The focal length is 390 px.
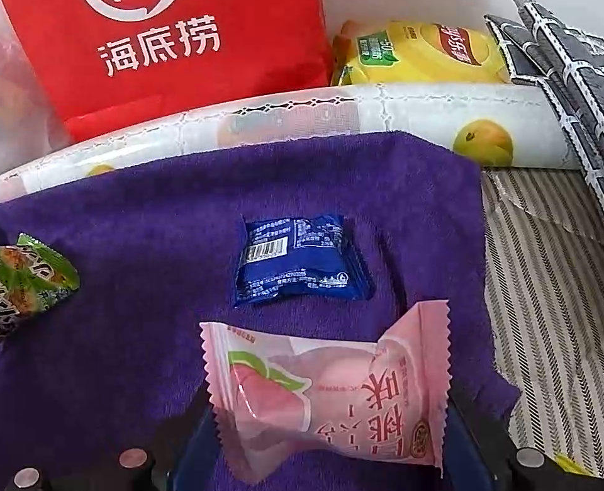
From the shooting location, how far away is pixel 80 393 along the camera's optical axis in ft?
0.550

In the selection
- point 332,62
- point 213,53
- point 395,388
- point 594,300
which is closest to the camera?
point 395,388

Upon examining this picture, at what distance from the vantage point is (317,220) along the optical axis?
20.3 centimetres

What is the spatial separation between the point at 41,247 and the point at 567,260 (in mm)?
321

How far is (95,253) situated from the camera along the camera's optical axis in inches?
8.87

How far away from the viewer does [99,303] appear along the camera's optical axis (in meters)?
0.202

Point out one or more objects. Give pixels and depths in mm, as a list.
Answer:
- purple towel [134, 235]: 228 mm
- pink peach packet [335, 398]: 90 mm
- green snack packet [14, 286]: 182 mm
- dark blue packet [301, 260]: 178 mm
- yellow packet [418, 51]: 258 mm

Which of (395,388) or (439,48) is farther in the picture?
(439,48)

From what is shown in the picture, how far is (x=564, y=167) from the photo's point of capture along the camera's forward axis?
0.717 feet

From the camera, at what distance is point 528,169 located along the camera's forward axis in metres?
0.232

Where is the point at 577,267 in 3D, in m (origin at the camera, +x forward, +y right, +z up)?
(0.179, 0.154, -0.009)

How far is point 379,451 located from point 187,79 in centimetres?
25.2

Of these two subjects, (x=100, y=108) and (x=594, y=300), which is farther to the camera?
(x=100, y=108)

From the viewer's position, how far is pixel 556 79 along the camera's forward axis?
201mm

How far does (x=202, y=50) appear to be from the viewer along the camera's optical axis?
0.229 meters

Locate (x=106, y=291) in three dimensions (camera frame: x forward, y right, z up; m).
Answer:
(0.206, -0.115, -0.025)

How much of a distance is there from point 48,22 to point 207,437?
291 mm

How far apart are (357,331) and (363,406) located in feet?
0.244
